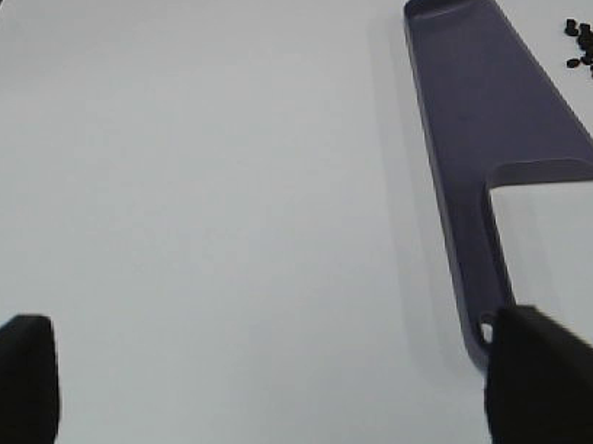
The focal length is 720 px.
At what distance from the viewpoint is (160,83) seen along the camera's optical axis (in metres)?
0.563

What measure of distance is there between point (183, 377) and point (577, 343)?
317mm

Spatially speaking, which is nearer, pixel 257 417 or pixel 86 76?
pixel 257 417

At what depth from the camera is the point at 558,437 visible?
10.1cm

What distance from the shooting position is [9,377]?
0.099 m

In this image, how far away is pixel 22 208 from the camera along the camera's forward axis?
0.486 m

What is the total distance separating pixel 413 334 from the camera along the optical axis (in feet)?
1.340

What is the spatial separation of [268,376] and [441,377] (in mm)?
92

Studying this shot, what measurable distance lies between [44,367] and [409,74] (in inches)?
18.85

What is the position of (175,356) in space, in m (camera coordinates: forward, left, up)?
(0.408, 0.068, -0.075)

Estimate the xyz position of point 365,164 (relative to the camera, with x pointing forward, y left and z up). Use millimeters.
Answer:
(493, -47, 40)

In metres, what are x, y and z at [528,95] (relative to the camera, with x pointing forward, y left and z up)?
(0.533, -0.171, 0.094)

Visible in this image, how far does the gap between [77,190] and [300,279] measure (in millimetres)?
174

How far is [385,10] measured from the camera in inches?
23.97

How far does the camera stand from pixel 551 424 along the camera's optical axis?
0.335 ft

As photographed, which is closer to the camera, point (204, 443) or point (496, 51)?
point (204, 443)

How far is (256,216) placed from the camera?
1.539 feet

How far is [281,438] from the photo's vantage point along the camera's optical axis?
376mm

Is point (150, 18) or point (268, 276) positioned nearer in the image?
point (268, 276)

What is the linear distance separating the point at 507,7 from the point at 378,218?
262 millimetres

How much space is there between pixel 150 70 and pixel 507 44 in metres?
0.287
